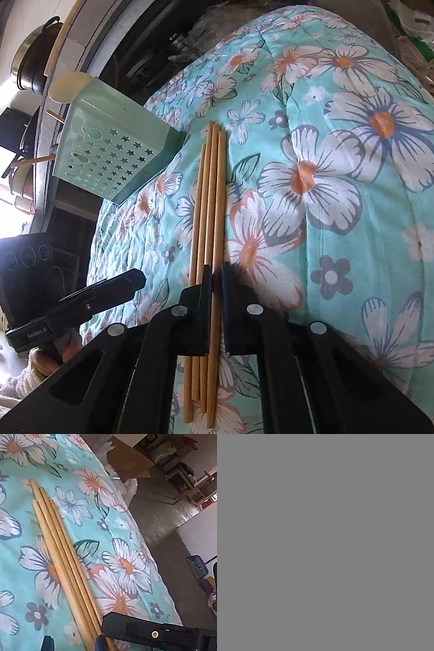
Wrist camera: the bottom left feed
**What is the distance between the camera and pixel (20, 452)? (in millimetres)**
Its depth is about 225 millimetres.

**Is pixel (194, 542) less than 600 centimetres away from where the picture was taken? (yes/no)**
Yes

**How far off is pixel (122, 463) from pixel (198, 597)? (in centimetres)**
Close to 149.0 centimetres.

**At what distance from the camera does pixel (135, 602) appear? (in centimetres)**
Pixel (135, 602) sits about 21.9 centimetres away.

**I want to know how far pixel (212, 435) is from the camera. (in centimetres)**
Somewhere near 417.6 centimetres.

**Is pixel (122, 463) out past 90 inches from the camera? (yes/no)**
No

